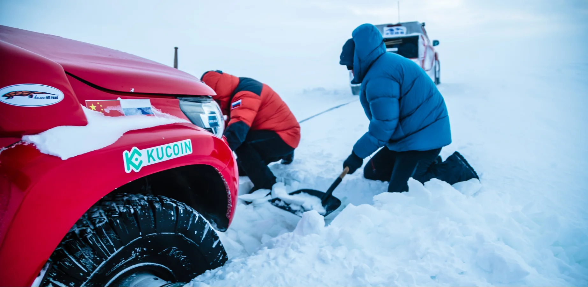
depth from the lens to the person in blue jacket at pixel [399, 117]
10 feet
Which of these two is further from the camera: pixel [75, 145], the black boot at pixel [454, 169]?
the black boot at pixel [454, 169]
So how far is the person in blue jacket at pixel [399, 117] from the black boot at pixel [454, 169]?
2 feet
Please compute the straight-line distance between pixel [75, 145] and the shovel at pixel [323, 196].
7 feet
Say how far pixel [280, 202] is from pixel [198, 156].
5 feet
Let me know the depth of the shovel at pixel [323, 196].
10 feet
